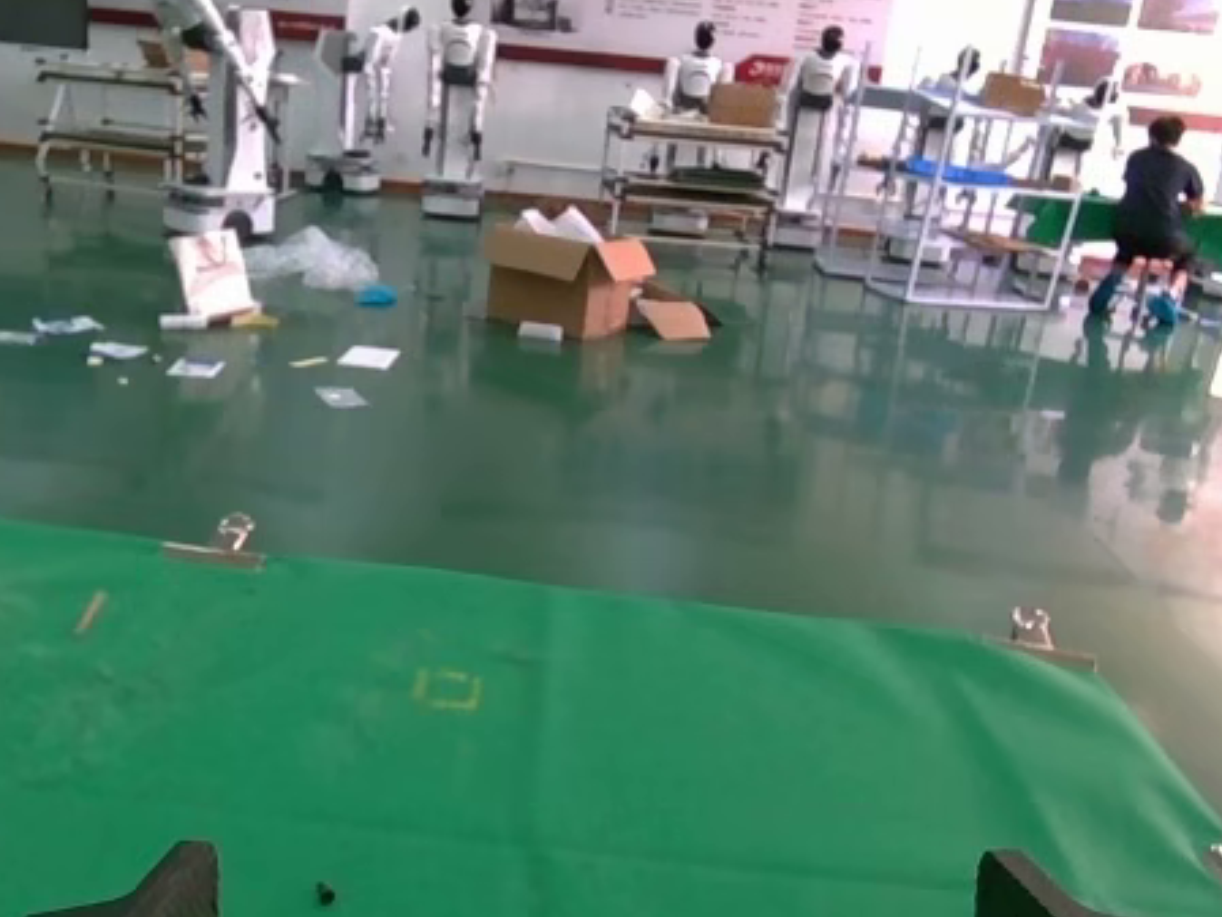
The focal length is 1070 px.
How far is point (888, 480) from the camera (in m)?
3.582
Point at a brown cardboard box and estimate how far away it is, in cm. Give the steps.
Pixel: (556, 281)
Endpoints: (490, 276), (630, 292)
Apparent size = sqrt((630 - 490)^2 + (292 - 276)^2) = 141 px
Actual size ≈ 57.7 cm
Depth = focal length * actual size / apparent size = 1070 * 57.7 / 141 = 437.9 cm
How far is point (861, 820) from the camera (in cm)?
55.6
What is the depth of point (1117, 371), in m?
5.044
